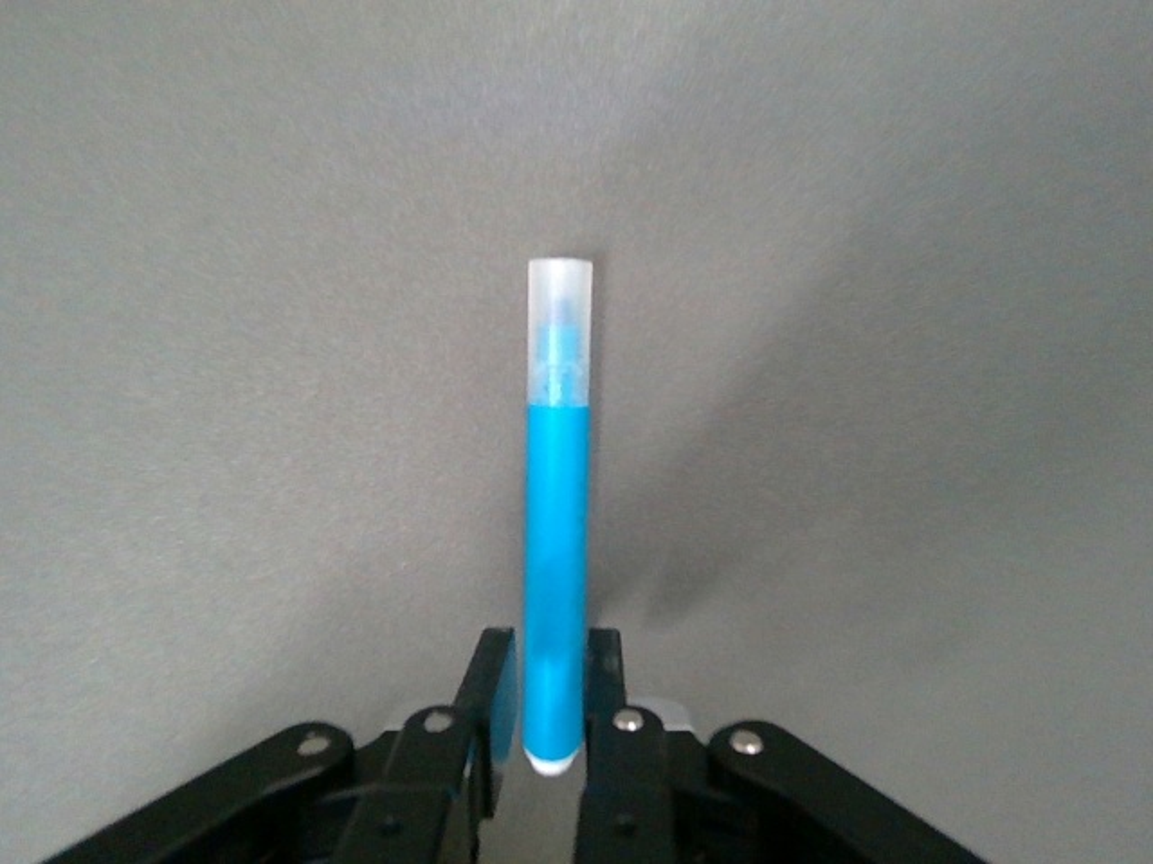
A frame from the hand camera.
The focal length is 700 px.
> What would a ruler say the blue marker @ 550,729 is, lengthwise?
12.2 cm
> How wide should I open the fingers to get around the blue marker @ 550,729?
1.3 cm
